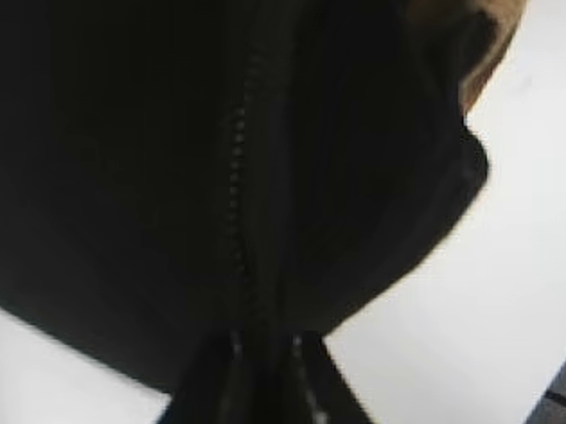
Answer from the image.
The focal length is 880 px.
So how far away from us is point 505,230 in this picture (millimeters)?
347
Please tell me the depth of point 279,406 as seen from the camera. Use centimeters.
10.0
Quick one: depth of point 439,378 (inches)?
12.7
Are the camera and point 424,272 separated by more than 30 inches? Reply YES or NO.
NO
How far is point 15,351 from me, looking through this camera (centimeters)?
27.6
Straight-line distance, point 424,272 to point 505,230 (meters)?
0.041
